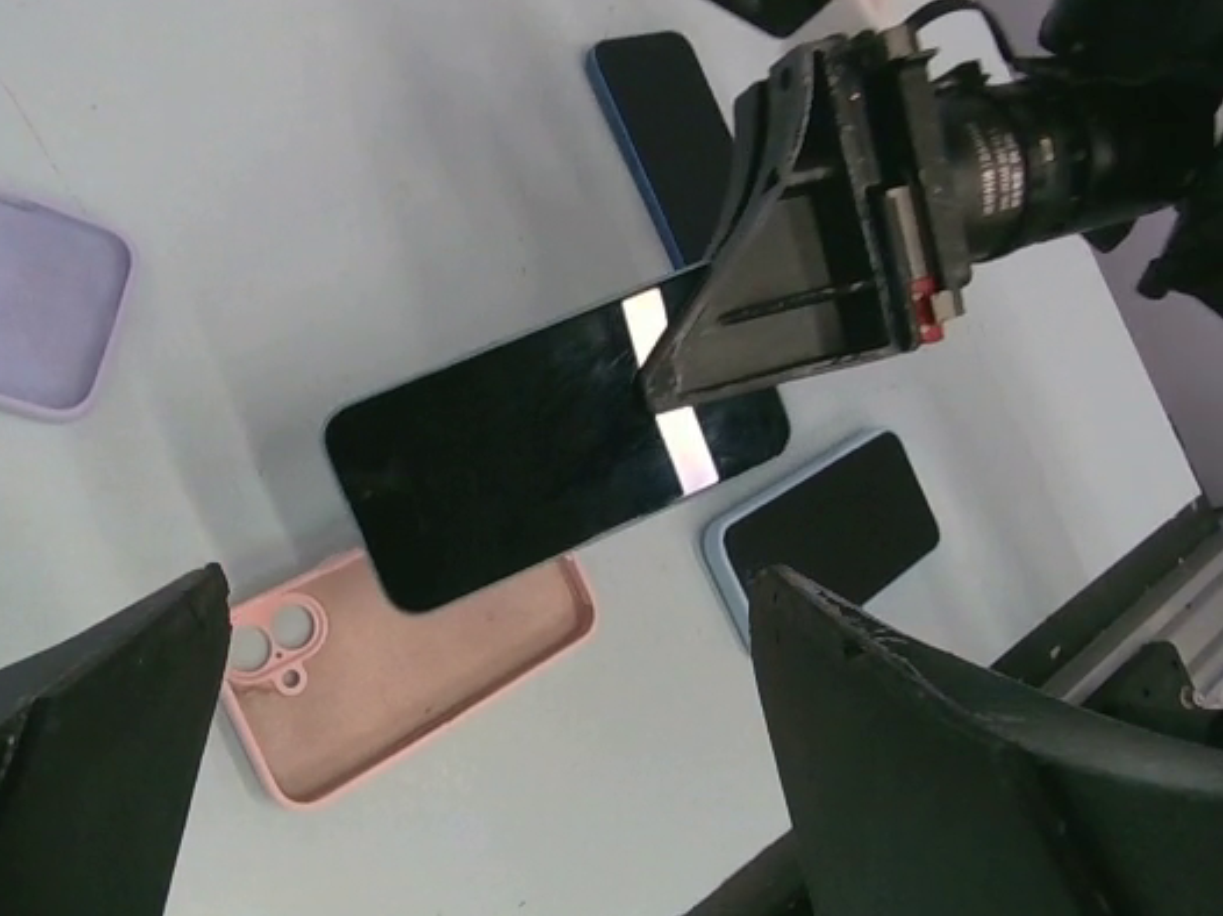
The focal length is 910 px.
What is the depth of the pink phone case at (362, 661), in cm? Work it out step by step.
True span ≈ 15.1 cm
Endpoints: (235, 725), (570, 558)
Span in pixels = √((570 − 235)² + (725 − 558)²) = 374 px
Depth = focal length × true span ÷ span in pixels = 910 × 15.1 ÷ 374 = 36.7 cm
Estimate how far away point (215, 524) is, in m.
0.328
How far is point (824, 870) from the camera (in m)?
0.115
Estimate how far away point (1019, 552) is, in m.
0.535
